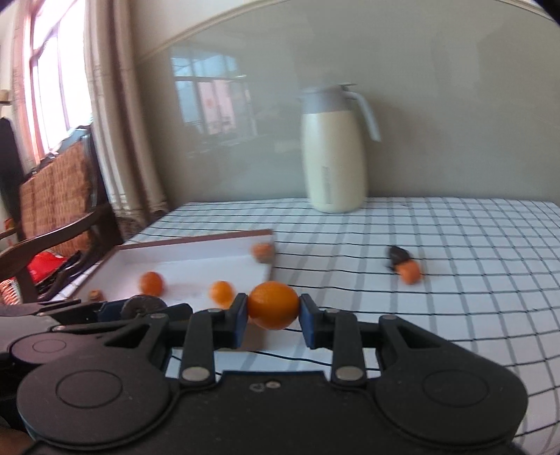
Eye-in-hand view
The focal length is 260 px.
How distant is the checked tablecloth @ (455, 315) from the small orange fruit @ (410, 272)? Use m.
0.08 m.
Range to the dark fruit @ (397, 254)? Use m.
0.33 m.
Which object, the small orange fruit @ (410, 272) or the checked tablecloth @ (455, 315), has more distance to the camera?
The small orange fruit.
What's the distance from my viewpoint to the curtain @ (116, 116)? Use m.
0.65 m.
What depth does the camera see the wicker-backed wooden chair @ (60, 207) at? Use m.
0.93 m.
Quick one: depth of the cream thermos jug @ (334, 151)? Use m.
0.49 m.
Tell me the distance from the viewpoint to the surface at (275, 141). Use m.
0.65 m.
What depth does the camera see the surface at (484, 345) at? Use m.
0.19 m.
